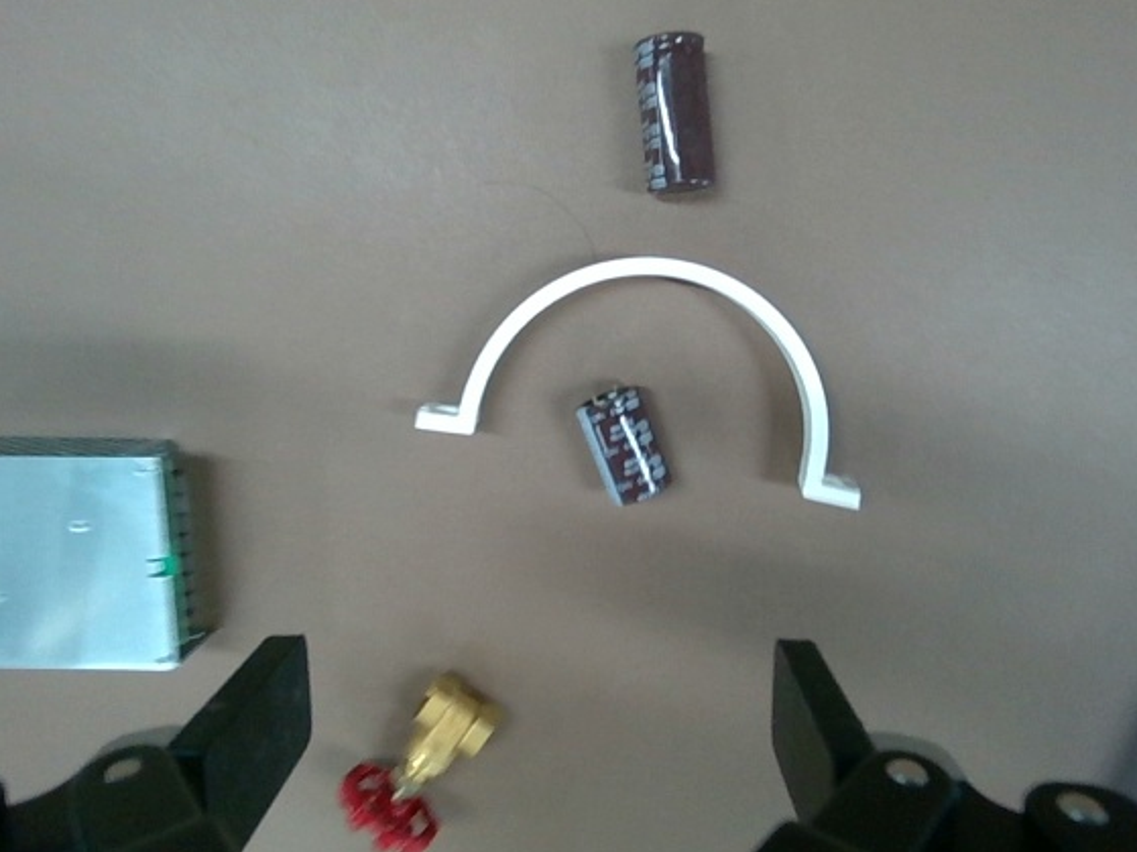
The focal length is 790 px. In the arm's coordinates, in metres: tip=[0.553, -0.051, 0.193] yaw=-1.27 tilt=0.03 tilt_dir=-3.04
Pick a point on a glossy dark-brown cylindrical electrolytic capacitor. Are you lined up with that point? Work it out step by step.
Glossy dark-brown cylindrical electrolytic capacitor: pixel (672, 59)
Going straight down, the gripper lands at: (571, 467)
Gap right in the picture: about 0.046 m
Gap up in the picture: about 0.174 m
Picture right, in the arm's axes = (cos(yaw), sin(yaw)) = (cos(-1.27), sin(-1.27)) = (0.296, -0.955)
Picture up, in the arm's axes = (-sin(yaw), cos(yaw)) = (0.955, 0.296)
Move = gap right * picture right + gap up * picture up = 0.046 * (0.296, -0.955) + 0.174 * (0.955, 0.296) = (0.180, 0.008) m
Goal = tip + move = (0.553, -0.051) + (0.180, 0.008) = (0.733, -0.043) m
Distance to move = sqrt(0.180^2 + 0.008^2) = 0.180 m
Lined up (within 0.02 m)? 0.180 >= 0.02, so no
